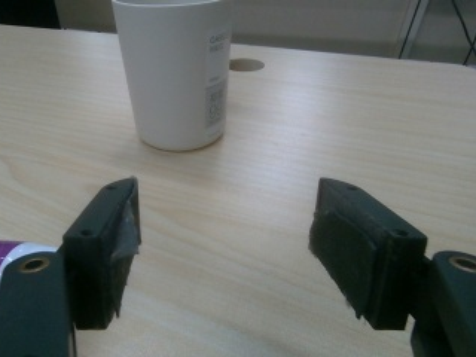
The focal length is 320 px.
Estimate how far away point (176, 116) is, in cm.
21.5
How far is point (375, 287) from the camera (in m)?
0.07
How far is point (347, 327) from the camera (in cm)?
13.0
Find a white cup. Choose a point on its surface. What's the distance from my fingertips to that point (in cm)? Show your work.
Where the fingertips would meet: at (223, 197), depth ≈ 11.2 cm
White cup: at (174, 31), depth ≈ 18.0 cm
Forward = object depth − fingertip depth = 18.0 − 11.2 = 6.8 cm
Right of the fingertips ≈ -2.1 cm
Down from the fingertips ≈ -8.8 cm
Straight-line distance = √(forward² + right² + down²) = √(6.8² + (-2.1)² + (-8.8)²) = 11.3 cm
